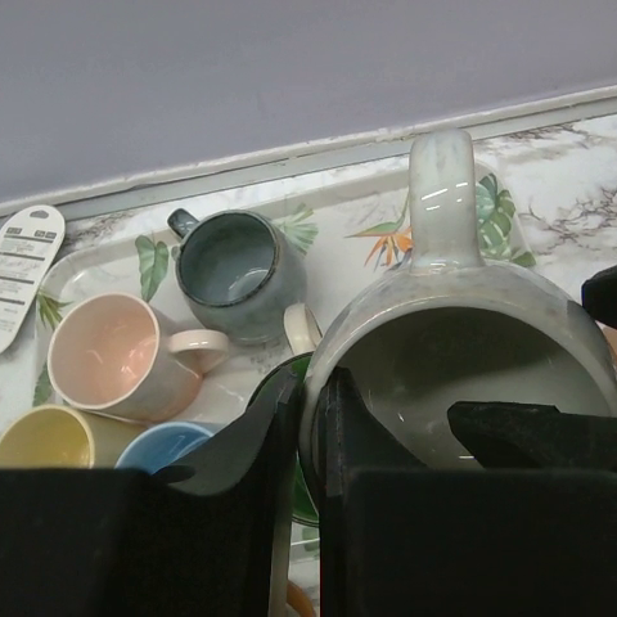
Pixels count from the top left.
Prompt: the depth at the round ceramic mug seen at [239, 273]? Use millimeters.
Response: 409 millimeters

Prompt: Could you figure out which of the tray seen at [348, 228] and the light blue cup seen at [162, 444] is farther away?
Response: the tray

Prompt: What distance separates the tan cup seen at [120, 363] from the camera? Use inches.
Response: 16.1 inches

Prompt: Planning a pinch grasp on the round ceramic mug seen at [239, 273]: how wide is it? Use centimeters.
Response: 9.6 centimeters

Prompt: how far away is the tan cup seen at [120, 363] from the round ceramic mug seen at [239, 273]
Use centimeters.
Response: 12.2 centimeters

